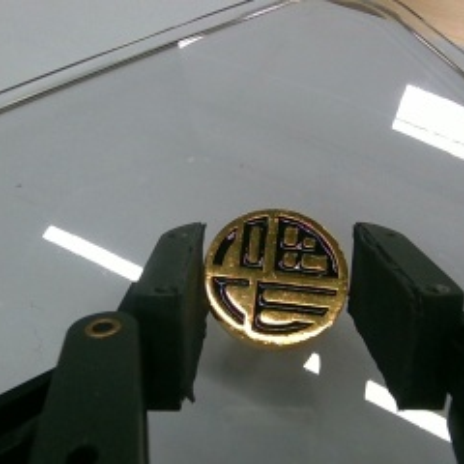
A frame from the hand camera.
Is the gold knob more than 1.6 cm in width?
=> Yes.
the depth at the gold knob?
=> Approx. 9.1 cm.
